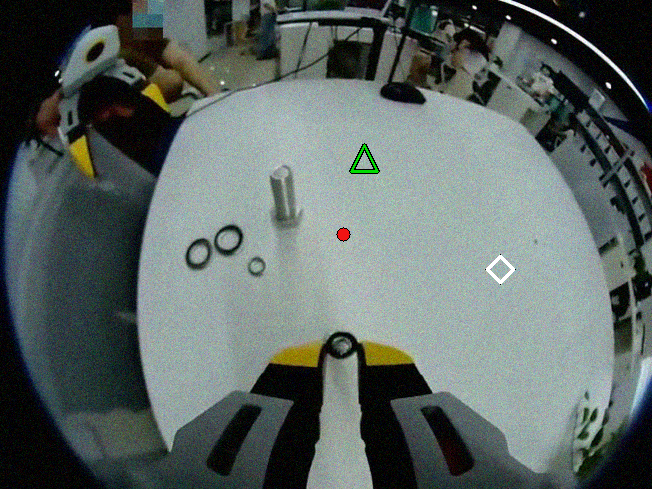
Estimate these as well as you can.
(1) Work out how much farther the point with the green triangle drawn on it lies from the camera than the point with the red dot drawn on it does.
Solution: 0.053 m.
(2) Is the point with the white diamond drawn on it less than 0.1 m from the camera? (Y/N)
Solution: N.
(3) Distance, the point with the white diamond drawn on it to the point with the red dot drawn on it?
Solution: 0.216 m.
